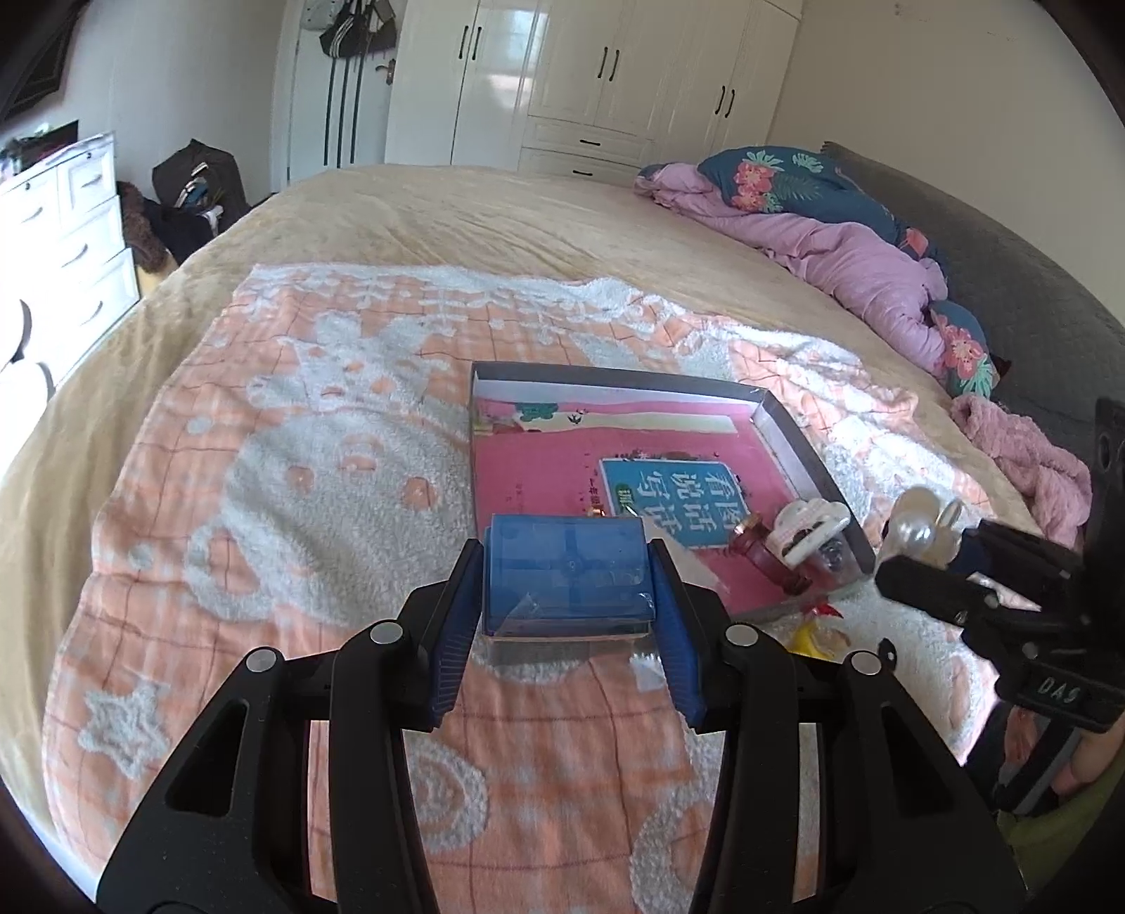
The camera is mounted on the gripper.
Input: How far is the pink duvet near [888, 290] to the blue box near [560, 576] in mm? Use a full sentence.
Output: The real-world distance between the pink duvet near [888, 290] and the blue box near [560, 576] is approximately 1236mm.
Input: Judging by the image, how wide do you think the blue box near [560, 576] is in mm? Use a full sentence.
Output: The breadth of the blue box near [560, 576] is about 40mm.
